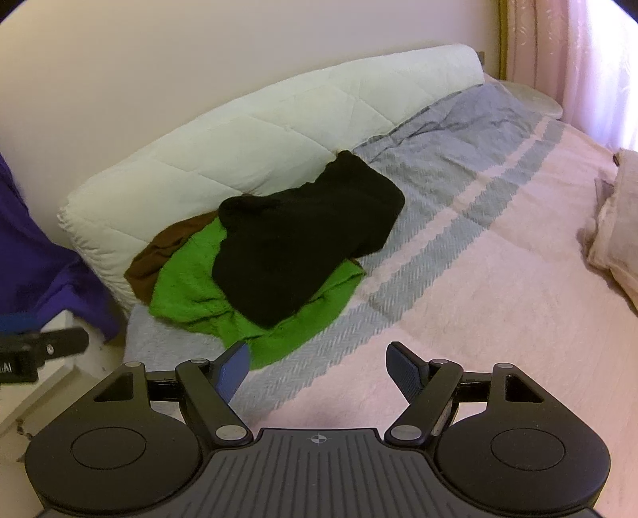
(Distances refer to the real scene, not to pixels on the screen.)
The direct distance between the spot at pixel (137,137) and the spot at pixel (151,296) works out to 370 mm.
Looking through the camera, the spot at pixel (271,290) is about 481 mm away.
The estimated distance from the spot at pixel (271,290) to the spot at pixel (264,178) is 277 mm.
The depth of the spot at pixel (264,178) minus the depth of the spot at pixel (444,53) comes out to -154 mm.
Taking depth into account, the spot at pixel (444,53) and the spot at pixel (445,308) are 937 mm apart.
